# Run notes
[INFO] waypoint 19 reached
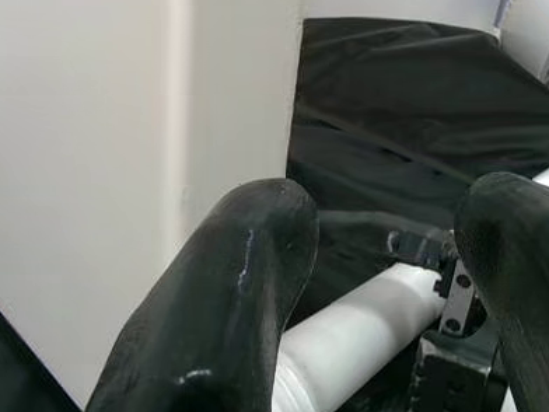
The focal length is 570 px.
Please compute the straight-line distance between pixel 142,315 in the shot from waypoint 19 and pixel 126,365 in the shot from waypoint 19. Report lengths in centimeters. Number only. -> 0.7
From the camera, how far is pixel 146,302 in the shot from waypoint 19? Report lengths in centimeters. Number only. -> 7.2
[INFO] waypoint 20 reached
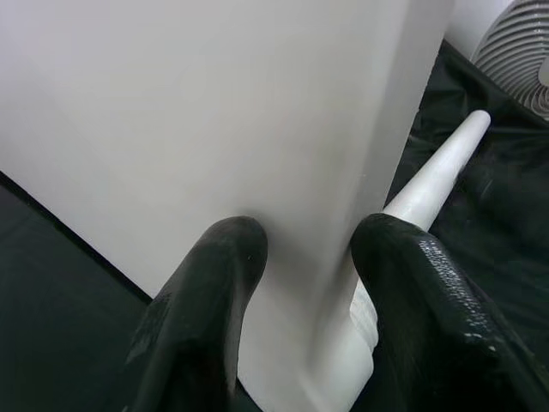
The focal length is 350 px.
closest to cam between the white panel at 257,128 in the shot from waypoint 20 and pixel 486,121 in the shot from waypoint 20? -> white panel at 257,128 in the shot from waypoint 20
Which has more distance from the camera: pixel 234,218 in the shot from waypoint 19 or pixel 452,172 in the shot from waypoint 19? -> pixel 452,172 in the shot from waypoint 19
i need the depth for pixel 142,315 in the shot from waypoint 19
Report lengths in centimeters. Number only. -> 6.9
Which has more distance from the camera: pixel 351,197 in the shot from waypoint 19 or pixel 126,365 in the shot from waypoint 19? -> pixel 351,197 in the shot from waypoint 19
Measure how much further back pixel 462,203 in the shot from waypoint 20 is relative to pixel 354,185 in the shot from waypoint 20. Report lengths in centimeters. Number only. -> 20.3
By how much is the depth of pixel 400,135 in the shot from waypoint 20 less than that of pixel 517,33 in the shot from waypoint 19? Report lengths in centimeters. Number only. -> 48.6
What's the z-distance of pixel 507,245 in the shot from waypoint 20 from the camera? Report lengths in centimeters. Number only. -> 25.4
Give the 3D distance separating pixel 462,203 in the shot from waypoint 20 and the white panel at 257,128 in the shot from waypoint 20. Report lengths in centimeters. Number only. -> 25.5
